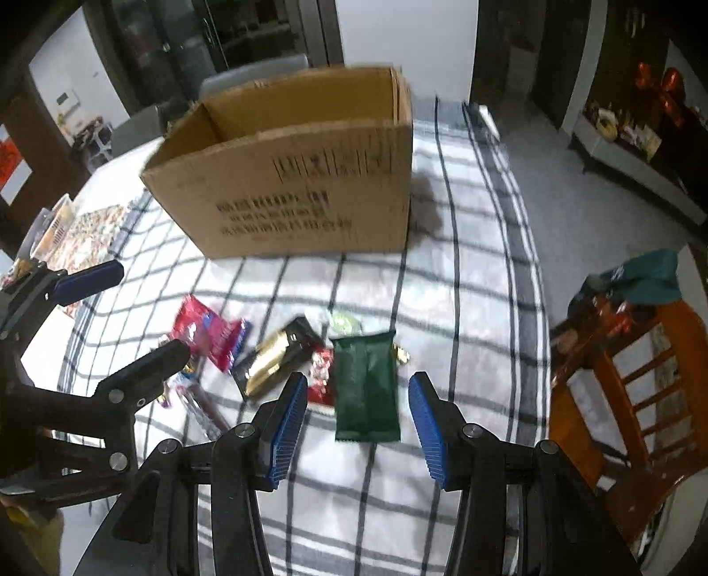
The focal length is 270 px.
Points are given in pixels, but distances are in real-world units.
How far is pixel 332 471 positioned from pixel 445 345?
145 mm

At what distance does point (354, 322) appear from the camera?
9.45 inches

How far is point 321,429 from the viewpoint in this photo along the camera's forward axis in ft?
0.692

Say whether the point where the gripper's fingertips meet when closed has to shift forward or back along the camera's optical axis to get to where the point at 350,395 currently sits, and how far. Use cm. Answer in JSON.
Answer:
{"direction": "forward", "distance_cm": 7.6}

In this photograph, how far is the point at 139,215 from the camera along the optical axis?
37.9 cm

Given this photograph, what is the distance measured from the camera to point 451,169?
329mm

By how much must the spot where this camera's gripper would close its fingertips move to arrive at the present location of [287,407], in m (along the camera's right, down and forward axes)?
(-0.026, 0.000, -0.039)

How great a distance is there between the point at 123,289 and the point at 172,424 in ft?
0.782

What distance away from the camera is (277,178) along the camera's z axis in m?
0.180

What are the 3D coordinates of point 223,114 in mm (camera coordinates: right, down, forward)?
(-163, -230, 241)

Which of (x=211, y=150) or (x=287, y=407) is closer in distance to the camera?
(x=287, y=407)

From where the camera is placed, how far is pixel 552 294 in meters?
1.006

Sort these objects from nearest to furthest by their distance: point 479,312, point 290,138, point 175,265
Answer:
point 290,138 < point 479,312 < point 175,265

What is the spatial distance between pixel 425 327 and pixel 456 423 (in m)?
0.163

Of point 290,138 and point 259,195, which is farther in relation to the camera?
point 259,195

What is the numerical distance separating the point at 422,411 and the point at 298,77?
1.027 ft

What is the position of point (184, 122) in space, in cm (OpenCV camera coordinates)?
(-19.0, -19.9, 20.2)

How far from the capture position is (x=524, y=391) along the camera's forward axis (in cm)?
20.3

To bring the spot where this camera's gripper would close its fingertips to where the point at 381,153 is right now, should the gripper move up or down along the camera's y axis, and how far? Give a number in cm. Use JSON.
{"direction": "up", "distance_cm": 13.5}

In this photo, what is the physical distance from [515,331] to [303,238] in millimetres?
222

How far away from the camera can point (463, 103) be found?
16.72 inches

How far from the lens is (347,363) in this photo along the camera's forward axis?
8.26 inches

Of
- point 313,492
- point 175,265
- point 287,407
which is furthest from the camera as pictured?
point 175,265

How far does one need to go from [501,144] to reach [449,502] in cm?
49.2

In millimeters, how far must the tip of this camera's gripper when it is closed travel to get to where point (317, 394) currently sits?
92

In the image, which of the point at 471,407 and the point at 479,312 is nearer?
the point at 471,407

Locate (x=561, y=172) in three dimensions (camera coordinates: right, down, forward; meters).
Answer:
(1.426, -0.935, 1.349)
